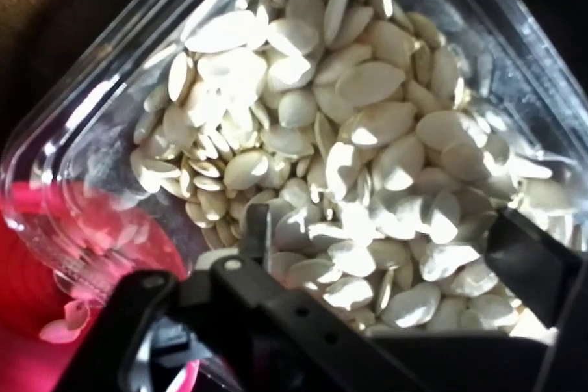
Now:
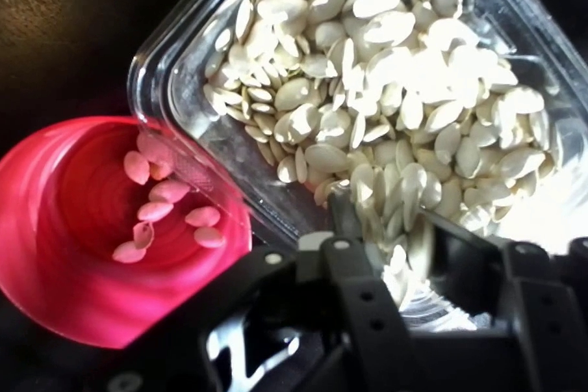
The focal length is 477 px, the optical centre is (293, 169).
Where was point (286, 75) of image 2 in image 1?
[238, 148]
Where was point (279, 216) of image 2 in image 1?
hidden
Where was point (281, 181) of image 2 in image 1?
hidden
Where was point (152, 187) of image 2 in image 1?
hidden
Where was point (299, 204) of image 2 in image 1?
hidden
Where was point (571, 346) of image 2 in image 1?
on the gripper
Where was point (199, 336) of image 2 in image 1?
on the gripper
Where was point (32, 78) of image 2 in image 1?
out of view
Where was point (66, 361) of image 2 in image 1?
out of view
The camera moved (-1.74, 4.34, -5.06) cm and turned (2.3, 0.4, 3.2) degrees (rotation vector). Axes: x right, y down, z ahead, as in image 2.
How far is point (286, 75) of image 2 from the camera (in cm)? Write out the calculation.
In image 1: (238, 148)
Lens distortion: small
Without the rotation = (238, 148) rotated by (-2.3, -0.4, -3.2) degrees = (234, 170)
Disparity in y = 170 − 75 = 95 px
Pixels from centre = 170 − 169 = 1 px
Depth = (focal length × move down − pixels from centre × move ahead) ÷ disparity = (477 × 4.34 − 1 × (-5.06)) ÷ 95 = (2070.18 − (-5.06)) ÷ 95 = 2075.24 ÷ 95 = 21.8 cm
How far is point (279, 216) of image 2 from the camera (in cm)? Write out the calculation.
In image 1: hidden, so can't triangulate
Depth by eye ≈ 20.9 cm
